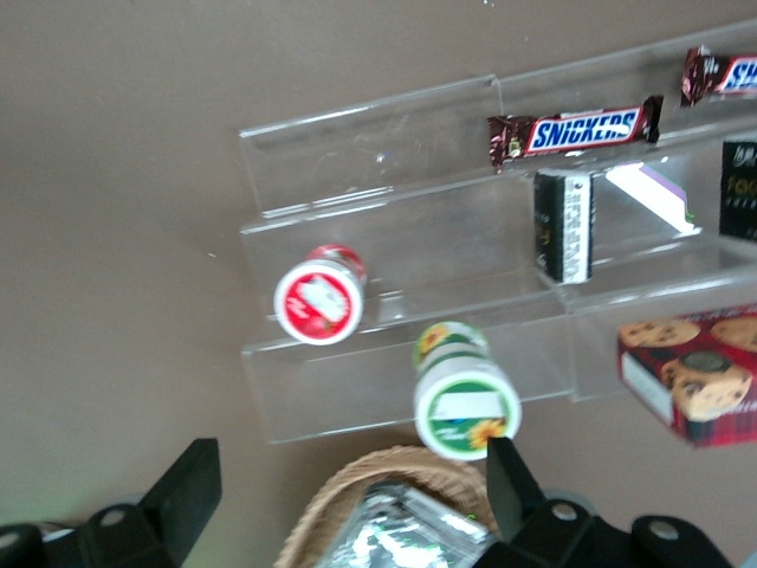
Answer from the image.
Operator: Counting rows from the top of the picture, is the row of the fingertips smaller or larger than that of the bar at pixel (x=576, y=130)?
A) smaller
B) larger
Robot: B) larger
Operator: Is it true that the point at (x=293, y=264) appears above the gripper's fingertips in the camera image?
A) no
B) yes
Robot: B) yes
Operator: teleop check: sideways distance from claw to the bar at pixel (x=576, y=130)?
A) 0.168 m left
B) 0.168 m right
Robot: B) 0.168 m right
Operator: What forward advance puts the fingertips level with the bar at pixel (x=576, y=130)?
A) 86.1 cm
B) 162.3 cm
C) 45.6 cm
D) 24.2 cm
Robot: D) 24.2 cm
